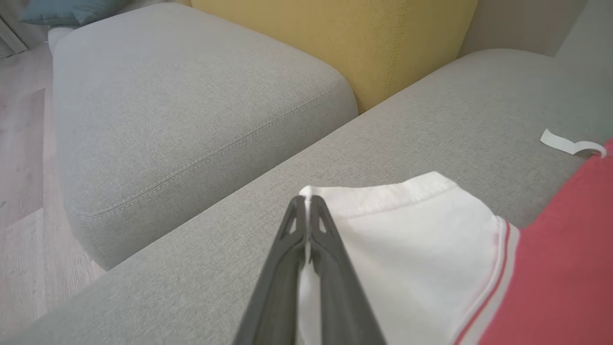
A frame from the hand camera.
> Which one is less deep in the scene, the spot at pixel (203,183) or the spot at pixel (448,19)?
spot at pixel (203,183)
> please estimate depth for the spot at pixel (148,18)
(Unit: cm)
78.9
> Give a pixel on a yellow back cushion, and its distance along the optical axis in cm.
(335,38), 50.8 centimetres
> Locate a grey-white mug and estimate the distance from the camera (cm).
No grey-white mug in this image.
